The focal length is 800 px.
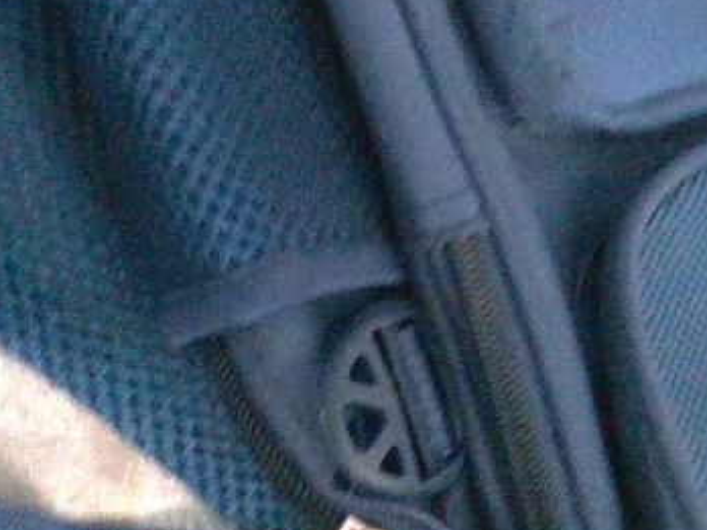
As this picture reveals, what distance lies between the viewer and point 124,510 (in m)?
0.16

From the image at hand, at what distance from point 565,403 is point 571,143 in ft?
0.17

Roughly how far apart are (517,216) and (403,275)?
2.2cm

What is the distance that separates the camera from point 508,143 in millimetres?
148

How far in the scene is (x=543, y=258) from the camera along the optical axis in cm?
14.0

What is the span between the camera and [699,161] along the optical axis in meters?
0.16

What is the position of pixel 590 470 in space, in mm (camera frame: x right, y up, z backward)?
(41, -36, -138)

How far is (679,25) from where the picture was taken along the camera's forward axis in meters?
0.17

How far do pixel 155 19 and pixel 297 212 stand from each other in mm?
36

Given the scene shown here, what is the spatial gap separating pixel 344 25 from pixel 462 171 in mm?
32

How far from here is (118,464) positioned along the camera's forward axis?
0.518 ft

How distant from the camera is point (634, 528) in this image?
0.15 m

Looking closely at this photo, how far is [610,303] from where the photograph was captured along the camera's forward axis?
0.15 meters

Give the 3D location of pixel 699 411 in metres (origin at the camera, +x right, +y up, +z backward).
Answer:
(0.068, -0.029, -0.156)

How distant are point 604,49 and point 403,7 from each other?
0.145ft

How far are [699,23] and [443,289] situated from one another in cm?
9.0

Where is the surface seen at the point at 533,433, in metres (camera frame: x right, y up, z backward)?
(0.031, -0.029, -0.136)

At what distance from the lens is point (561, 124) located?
0.15 meters
